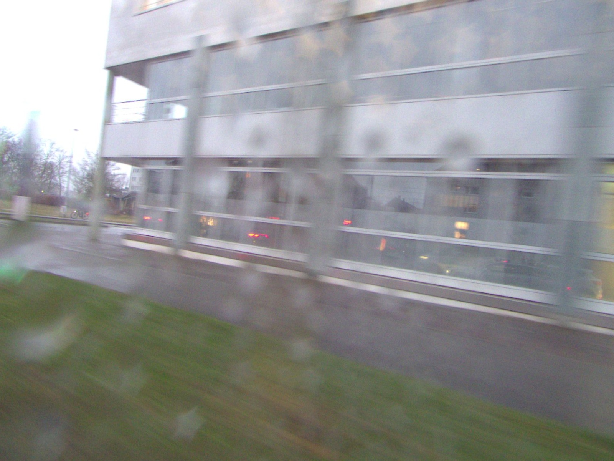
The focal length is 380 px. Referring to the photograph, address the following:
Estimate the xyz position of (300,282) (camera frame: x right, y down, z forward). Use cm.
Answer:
(-5, 34, 256)

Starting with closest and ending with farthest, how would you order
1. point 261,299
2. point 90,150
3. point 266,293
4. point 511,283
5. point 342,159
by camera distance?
point 261,299
point 266,293
point 511,283
point 342,159
point 90,150

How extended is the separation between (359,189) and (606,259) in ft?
17.8

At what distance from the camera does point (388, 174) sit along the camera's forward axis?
371 inches

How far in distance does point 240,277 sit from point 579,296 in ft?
22.6

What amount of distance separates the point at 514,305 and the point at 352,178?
201 inches

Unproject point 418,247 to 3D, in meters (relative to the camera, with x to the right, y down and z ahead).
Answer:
(2.67, 0.40, 9.05)

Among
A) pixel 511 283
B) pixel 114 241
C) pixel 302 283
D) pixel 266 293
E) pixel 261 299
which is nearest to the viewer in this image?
pixel 302 283

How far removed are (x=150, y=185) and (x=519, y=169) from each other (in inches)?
523

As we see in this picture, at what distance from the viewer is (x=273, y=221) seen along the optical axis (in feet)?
36.4

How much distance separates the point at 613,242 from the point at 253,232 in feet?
28.1

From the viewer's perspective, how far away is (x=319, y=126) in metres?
2.59

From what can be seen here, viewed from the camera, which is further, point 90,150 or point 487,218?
point 90,150

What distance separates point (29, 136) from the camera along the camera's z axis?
21.6 feet

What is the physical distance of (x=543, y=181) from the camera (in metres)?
8.06

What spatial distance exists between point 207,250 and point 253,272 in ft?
7.98

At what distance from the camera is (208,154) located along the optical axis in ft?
40.6

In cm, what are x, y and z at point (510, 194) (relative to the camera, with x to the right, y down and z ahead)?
(446, -75, 834)

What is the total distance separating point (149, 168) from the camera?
14.2 m

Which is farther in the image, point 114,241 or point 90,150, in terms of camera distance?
point 90,150

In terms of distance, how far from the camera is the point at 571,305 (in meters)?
7.04

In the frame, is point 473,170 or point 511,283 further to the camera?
point 473,170

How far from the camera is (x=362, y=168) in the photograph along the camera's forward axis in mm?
10211
